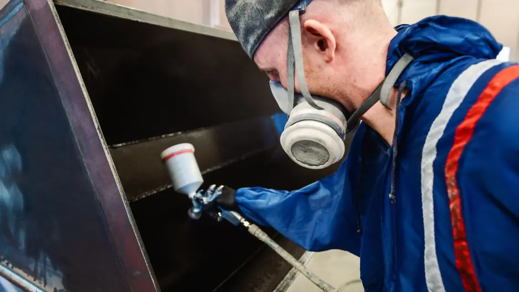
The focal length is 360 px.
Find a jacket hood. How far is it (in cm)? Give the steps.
Position in the image: (438, 48)
Opposite edges: (386, 64), (490, 32)
Span in the image = sqrt((490 - 386)^2 + (64 - 32)^2) = 109 px
True span ≈ 15.6 cm
Depth = focal length * true span / span in the image = 360 * 15.6 / 109 = 51.5 cm
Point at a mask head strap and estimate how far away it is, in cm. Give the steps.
Position in the image: (382, 89)
Opposite edges: (349, 123), (411, 56)
Span in the image = sqrt((411 - 349)^2 + (123 - 56)^2) = 91 px
True span ≈ 13.5 cm
Depth = focal length * true span / span in the image = 360 * 13.5 / 91 = 53.4 cm
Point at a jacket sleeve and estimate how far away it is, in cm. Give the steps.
Position in the image: (310, 210)
Opposite edges: (242, 212), (354, 207)
Span in the image = sqrt((354 - 242)^2 + (212 - 207)^2) = 112 px
True span ≈ 25.6 cm
Depth = focal length * true span / span in the image = 360 * 25.6 / 112 = 82.3 cm
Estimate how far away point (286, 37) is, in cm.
57.8
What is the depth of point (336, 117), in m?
0.576
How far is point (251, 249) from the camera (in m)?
1.251
